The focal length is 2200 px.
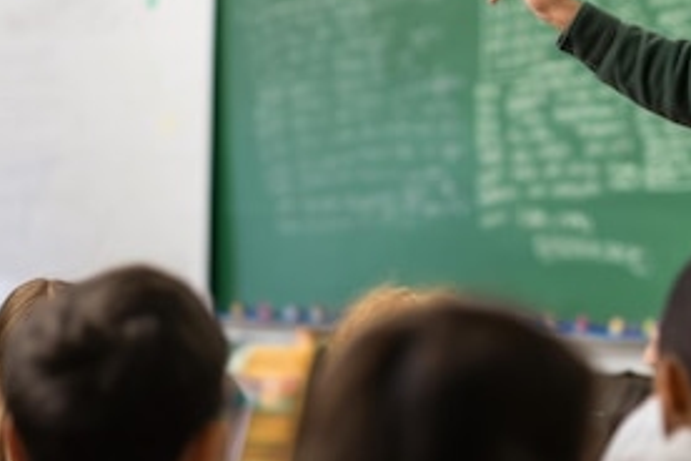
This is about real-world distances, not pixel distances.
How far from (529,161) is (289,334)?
91 cm

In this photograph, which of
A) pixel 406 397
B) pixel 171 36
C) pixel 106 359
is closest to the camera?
pixel 406 397

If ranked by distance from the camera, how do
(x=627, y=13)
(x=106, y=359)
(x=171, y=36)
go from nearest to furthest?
(x=106, y=359) < (x=627, y=13) < (x=171, y=36)

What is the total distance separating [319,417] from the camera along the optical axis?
144 centimetres

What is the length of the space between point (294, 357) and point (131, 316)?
395cm

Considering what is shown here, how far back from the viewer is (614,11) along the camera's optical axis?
17.0 feet

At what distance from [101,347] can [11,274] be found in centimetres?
473

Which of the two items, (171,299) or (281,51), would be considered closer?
(171,299)

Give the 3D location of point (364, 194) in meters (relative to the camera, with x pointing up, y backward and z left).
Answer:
(0.09, -5.75, -0.05)

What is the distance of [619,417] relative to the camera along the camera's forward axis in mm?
4459

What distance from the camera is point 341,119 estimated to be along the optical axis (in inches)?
228

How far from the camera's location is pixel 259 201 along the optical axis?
598 cm

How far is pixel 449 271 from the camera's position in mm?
5555

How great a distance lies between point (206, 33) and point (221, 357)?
415cm

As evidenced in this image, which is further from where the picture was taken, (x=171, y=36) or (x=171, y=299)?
(x=171, y=36)

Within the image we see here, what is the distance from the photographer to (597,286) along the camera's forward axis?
17.2 ft

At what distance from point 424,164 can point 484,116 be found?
0.23 meters

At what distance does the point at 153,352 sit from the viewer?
186 centimetres

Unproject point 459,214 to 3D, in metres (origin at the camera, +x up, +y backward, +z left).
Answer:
(0.04, -5.55, -0.29)

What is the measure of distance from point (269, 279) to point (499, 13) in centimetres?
103

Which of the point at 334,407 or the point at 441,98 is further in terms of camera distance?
the point at 441,98

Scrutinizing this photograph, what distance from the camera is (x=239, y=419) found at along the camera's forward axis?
5726 millimetres

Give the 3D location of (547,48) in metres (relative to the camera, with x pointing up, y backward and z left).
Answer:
(0.44, -5.31, -0.49)
